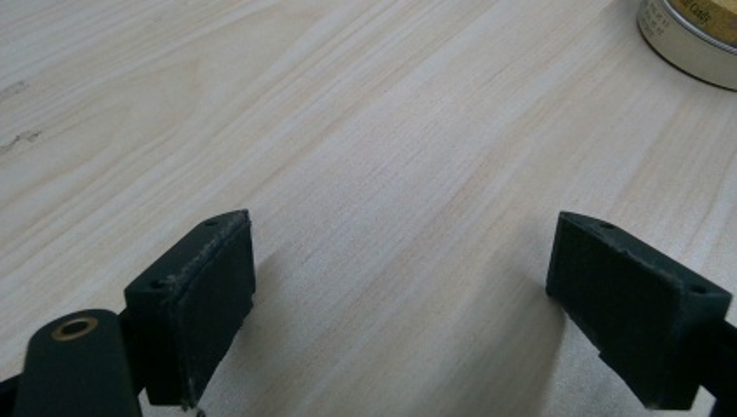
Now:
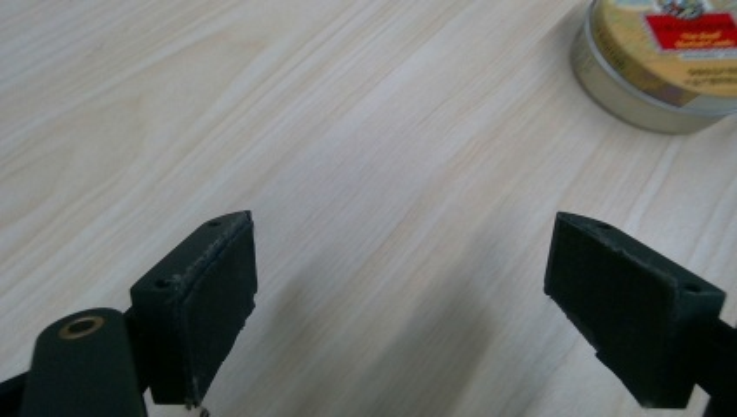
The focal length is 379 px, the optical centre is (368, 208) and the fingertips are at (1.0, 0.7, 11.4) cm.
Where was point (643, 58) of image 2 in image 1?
[734, 5]
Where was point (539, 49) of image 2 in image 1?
[603, 18]
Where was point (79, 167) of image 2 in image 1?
[135, 122]
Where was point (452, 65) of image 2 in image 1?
[513, 32]
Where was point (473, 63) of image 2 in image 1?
[535, 30]
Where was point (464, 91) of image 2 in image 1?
[528, 55]
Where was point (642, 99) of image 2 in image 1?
[731, 53]
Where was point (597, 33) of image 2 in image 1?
out of view
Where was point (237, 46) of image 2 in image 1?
[293, 16]
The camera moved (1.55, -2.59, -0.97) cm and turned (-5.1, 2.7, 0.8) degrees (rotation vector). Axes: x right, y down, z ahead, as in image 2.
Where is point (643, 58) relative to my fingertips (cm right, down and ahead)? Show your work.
Same point in image 1: (734, 5)
Lens distortion: small
Corrected for the turn = (734, 5) rotated by (5.1, -2.7, -0.8) degrees = (716, -36)
Shift in y = -36 − 58 = -94 px
Pixels from centre = -36 − 208 = -244 px
Depth = (focal length × move down − pixels from centre × move ahead) ÷ shift = (379 × (-2.59) − (-244) × (-0.97)) ÷ (-94) = (-981.61 − 236.68) ÷ (-94) = -1218.29 ÷ (-94) = 13.0 cm
Right of the camera ≈ 9.6 cm
Down from the camera ≈ -5.2 cm
Offset = (right, down, depth) − fingertips = (9.6, -5.2, 13.0) − (1.0, 0.7, 11.4) = (8.6, -5.9, 1.6) cm
Would the fingertips close on that exact spot? no
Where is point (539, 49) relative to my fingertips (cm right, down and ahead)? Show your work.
Same point in image 1: (603, 18)
Lens distortion: small
Corrected for the turn = (603, 18) rotated by (5.1, -2.7, -0.8) degrees = (587, -23)
Shift in y = -23 − 49 = -72 px
Pixels from centre = -23 − 208 = -231 px
Depth = (focal length × move down − pixels from centre × move ahead) ÷ shift = (379 × (-2.59) − (-231) × (-0.97)) ÷ (-72) = (-981.61 − 224.07) ÷ (-72) = -1205.68 ÷ (-72) = 16.7 cm
Right of the camera = (x − centre x) × depth ÷ focal length = (539 − 368) × 16.7 ÷ 379 = 7.5 cm
Down from the camera = (y − centre y) × depth ÷ focal length = (49 − 208) × 16.7 ÷ 379 = -7.0 cm
Offset = (right, down, depth) − fingertips = (7.5, -7.0, 16.7) − (1.0, 0.7, 11.4) = (6.5, -7.7, 5.3) cm
Would the fingertips close on that exact spot? no
